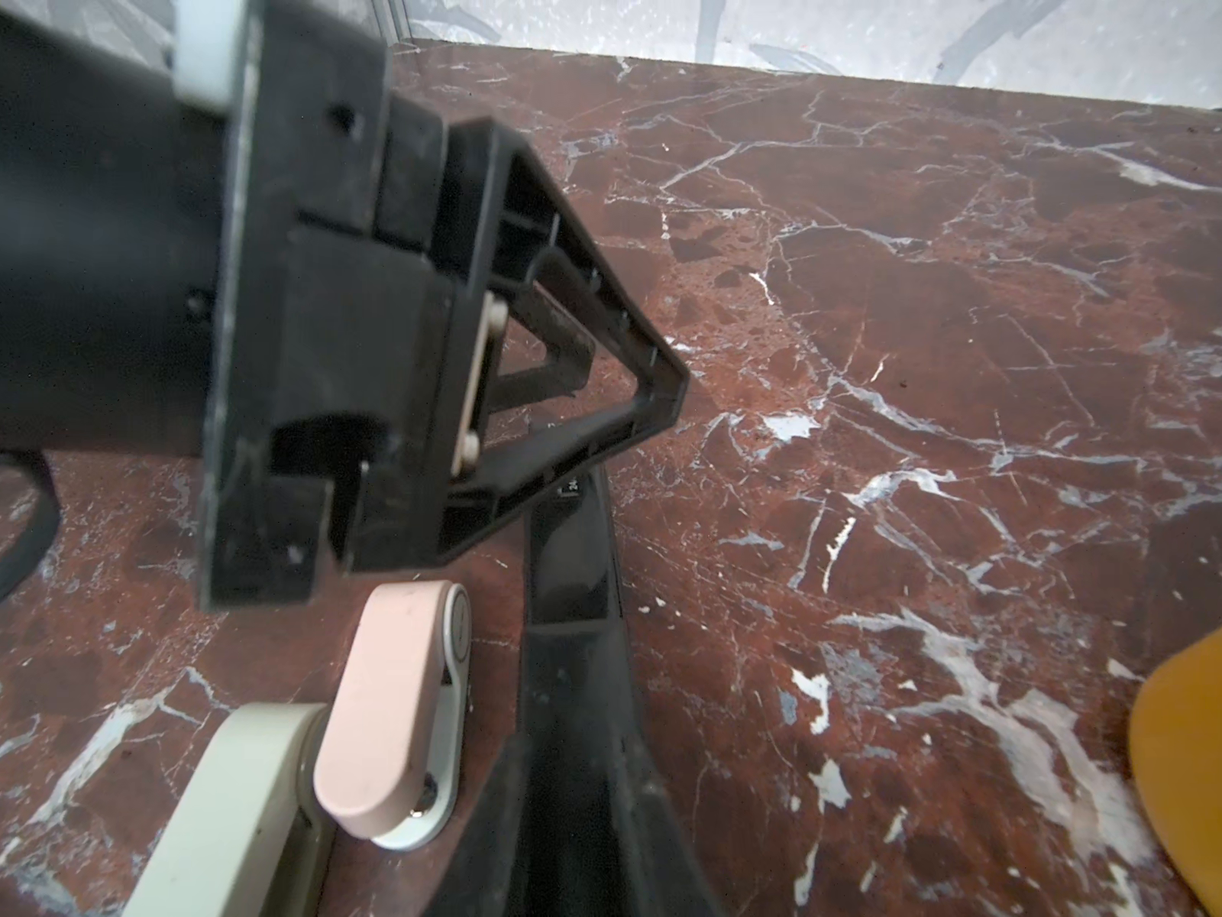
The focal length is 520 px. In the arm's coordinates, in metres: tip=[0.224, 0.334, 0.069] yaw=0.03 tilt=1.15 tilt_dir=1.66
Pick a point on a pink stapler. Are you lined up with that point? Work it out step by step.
Pink stapler: pixel (389, 697)
Going straight down, the gripper lands at: (591, 809)
Offset right in the image ≈ -0.046 m
Offset up in the image ≈ 0.019 m
Image right, in the arm's axes = (cos(yaw), sin(yaw)) = (cos(0.03), sin(0.03)) = (1.000, 0.030)
Image up, in the arm's axes = (-sin(yaw), cos(yaw)) = (-0.030, 1.000)
Move = offset right × image right + offset up × image up = -0.046 × (1.000, 0.030) + 0.019 × (-0.030, 1.000) = (-0.047, 0.018) m
Target = tip + move = (0.224, 0.334) + (-0.047, 0.018) = (0.177, 0.352) m
Distance to move = √((-0.047)² + 0.018²) = 0.050 m
Lined up (within 0.02 m)? 0.050 ≥ 0.02, so no
